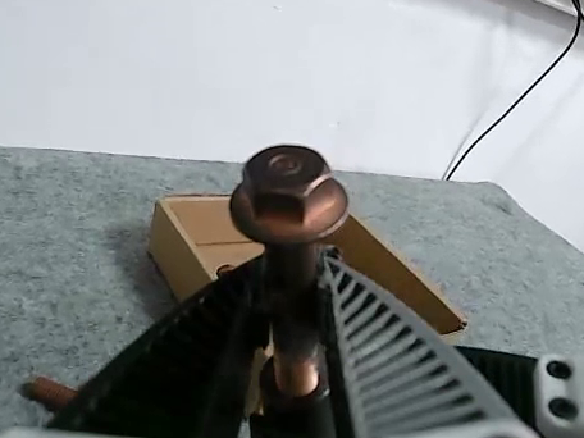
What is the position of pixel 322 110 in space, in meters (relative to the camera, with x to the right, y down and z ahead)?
(0.031, -0.112, 0.593)

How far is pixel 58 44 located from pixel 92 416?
403 millimetres

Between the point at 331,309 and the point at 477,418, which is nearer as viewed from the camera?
the point at 477,418

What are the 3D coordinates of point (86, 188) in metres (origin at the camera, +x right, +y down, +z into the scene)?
(-0.156, -0.023, 0.437)

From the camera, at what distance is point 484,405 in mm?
88

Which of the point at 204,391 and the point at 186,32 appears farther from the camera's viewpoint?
the point at 186,32

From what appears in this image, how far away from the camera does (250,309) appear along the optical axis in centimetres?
12.0

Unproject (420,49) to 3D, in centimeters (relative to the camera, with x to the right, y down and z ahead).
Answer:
(13.8, -18.2, 61.2)

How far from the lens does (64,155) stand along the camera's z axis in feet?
1.535

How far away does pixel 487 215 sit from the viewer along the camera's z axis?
0.696 metres

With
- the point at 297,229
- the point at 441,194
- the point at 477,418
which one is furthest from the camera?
the point at 441,194

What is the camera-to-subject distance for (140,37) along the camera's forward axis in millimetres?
458

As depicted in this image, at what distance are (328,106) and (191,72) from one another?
6.26 inches

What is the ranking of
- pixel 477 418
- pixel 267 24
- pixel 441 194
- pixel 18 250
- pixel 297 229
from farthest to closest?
pixel 441 194 > pixel 267 24 > pixel 18 250 > pixel 297 229 > pixel 477 418

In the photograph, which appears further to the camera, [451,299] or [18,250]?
[451,299]

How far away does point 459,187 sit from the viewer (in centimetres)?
75.0

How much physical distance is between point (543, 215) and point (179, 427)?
915 mm

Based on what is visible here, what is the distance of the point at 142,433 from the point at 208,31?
44.2cm

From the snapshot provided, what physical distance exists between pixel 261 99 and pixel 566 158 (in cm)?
53.1

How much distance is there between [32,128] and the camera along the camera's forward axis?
1.497ft

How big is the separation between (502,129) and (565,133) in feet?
0.433

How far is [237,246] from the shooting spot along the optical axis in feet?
1.412

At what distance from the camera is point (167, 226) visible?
36.7 cm
